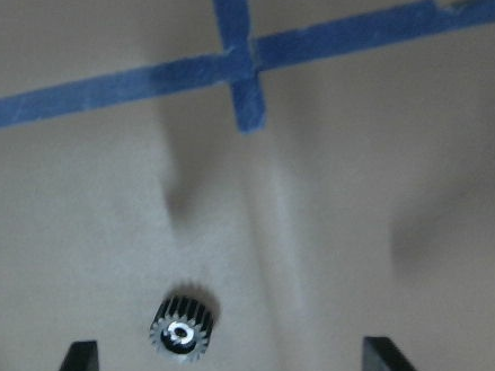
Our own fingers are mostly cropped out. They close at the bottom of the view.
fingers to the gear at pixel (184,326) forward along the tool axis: 27 mm
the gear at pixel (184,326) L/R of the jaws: left
